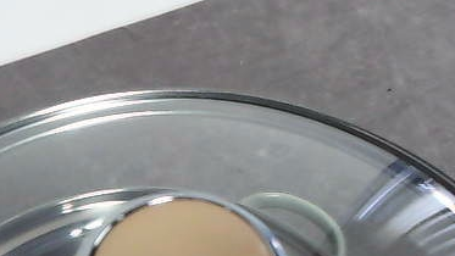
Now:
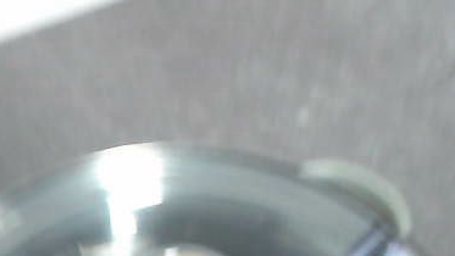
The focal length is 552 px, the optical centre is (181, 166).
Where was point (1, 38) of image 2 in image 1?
out of view
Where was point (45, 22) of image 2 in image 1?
[24, 55]
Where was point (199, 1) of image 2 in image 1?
[170, 38]
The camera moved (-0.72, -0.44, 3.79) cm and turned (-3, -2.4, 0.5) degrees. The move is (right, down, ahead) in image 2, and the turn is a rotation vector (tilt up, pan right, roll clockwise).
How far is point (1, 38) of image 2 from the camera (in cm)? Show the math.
Same point in image 1: out of view, so can't triangulate
Depth ≈ 61.5 cm
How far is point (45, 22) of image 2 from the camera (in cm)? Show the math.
Same point in image 1: (24, 55)
Lens distortion: small
Corrected for the turn = (24, 55) rotated by (3, 2.4, -0.5) degrees = (46, 27)
Parallax in y = 27 - 22 = 5 px, too small to triangulate
Depth ≈ 63.3 cm
